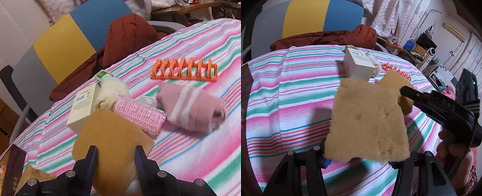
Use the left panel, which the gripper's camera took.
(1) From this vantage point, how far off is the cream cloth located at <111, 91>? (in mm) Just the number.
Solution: 205
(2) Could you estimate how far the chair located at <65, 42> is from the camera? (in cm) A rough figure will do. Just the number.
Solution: 81
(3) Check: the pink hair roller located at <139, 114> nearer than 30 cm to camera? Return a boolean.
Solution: True
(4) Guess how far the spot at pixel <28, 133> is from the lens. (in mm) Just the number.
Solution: 406
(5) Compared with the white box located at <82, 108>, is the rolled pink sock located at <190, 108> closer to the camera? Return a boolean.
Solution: True
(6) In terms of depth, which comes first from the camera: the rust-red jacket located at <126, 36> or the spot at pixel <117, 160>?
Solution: spot at pixel <117, 160>
